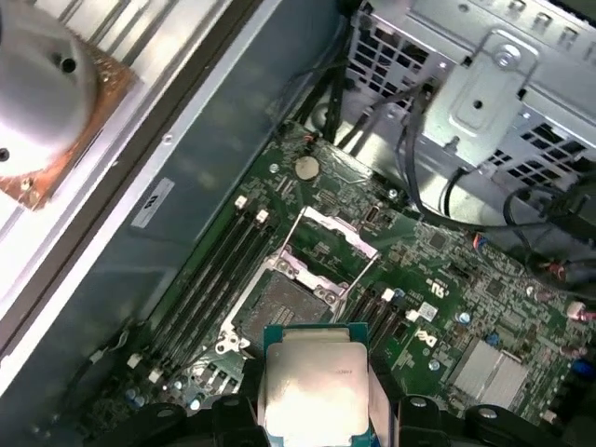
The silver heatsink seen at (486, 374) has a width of 47 mm.
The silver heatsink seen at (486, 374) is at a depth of 280 mm.
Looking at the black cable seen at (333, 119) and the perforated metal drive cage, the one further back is the black cable.
